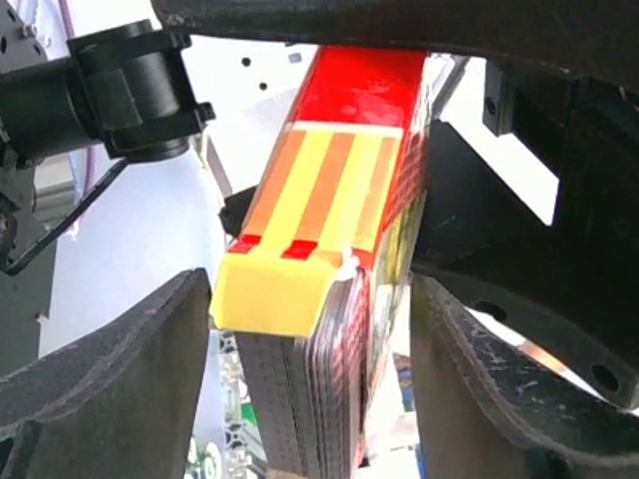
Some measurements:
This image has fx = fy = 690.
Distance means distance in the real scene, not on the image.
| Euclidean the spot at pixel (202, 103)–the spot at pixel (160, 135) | 3 cm |
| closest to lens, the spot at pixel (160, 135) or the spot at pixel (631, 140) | The spot at pixel (631, 140) |
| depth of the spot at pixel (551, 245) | 18 cm |
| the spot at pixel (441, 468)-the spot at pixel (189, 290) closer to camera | The spot at pixel (441, 468) |
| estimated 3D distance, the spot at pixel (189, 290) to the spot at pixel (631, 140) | 10 cm |
